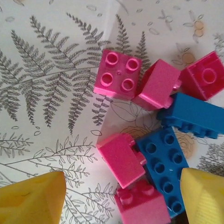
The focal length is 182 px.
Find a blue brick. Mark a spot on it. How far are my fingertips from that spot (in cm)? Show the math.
Where the fingertips would meet: at (123, 178), depth ≈ 9.4 cm
Blue brick: at (165, 170), depth ≈ 13.5 cm
Forward = object depth - fingertip depth = 13.5 - 9.4 = 4.1 cm
Right of the fingertips ≈ 3.2 cm
Down from the fingertips ≈ 0.9 cm
Straight-line distance = √(forward² + right² + down²) = √(4.1² + 3.2² + 0.9²) = 5.3 cm
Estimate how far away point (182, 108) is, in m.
0.132
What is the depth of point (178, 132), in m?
0.164
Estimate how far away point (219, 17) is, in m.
0.183
